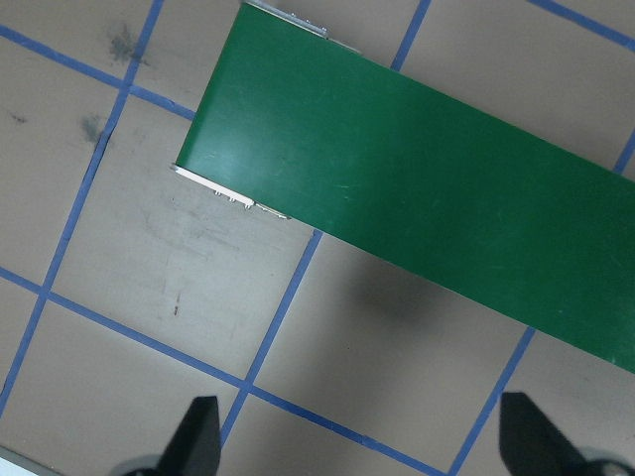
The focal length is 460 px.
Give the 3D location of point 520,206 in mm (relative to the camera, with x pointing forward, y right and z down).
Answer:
(389, 167, -24)

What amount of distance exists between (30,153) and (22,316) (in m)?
0.177

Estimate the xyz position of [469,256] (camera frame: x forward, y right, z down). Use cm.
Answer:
(39.4, 12.6, 1.8)

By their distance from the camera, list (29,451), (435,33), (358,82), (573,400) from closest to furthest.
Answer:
(358,82) < (435,33) < (573,400) < (29,451)

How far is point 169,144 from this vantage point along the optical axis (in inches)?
18.56

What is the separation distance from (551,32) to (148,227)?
44.8 cm

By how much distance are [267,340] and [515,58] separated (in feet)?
1.245

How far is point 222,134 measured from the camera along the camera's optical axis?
15.55 inches

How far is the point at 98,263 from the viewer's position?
1.600 ft

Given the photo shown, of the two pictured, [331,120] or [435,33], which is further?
[435,33]

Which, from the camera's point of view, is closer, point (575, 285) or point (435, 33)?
point (575, 285)

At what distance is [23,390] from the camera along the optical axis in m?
0.506

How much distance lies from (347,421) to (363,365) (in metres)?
0.065

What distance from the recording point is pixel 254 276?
48.1 centimetres

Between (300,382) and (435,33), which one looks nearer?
(435,33)

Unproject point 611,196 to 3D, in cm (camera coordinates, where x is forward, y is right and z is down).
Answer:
(38.5, 24.3, -3.2)

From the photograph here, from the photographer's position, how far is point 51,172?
0.480 meters

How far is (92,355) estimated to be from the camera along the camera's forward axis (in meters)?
0.498

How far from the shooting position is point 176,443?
4.54 inches

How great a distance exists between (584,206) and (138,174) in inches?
16.70

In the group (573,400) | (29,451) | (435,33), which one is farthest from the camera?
(29,451)

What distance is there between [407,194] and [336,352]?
0.632 ft

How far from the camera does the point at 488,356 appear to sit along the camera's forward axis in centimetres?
47.8
